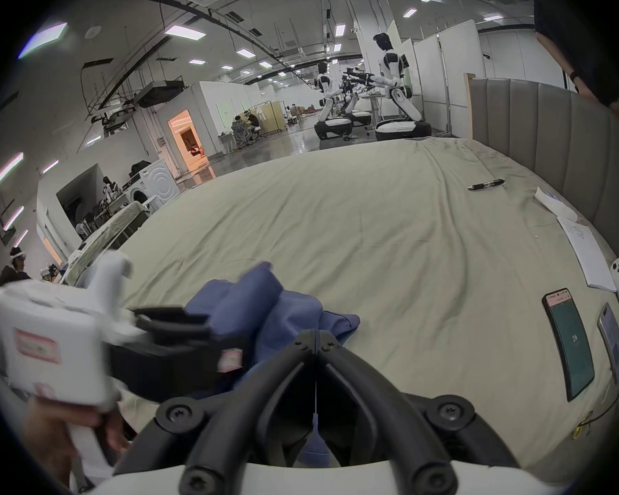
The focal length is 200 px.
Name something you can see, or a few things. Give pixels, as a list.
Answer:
- phone (569, 342)

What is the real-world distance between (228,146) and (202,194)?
6.795m

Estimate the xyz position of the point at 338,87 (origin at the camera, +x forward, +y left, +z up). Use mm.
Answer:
(2852, -527, 2990)

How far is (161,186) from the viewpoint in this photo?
2.237 metres

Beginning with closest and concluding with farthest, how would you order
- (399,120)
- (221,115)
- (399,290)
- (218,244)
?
(399,290), (218,244), (399,120), (221,115)

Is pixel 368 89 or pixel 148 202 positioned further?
pixel 368 89

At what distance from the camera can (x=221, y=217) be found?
1.825 ft

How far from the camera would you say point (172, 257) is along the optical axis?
45.5cm

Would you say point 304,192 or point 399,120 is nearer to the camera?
point 304,192

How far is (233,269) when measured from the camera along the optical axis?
0.349 metres

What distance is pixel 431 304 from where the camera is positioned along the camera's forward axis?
0.204m

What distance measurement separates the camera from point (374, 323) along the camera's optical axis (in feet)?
0.687

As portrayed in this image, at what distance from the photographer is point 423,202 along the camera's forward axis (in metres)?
0.368

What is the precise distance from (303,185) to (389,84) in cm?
210.0

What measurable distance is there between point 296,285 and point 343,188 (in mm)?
321

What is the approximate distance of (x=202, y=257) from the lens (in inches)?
16.19

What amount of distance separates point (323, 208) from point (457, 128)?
3.229 metres

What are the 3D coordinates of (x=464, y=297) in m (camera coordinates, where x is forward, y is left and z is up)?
(0.194, -0.198, -0.063)
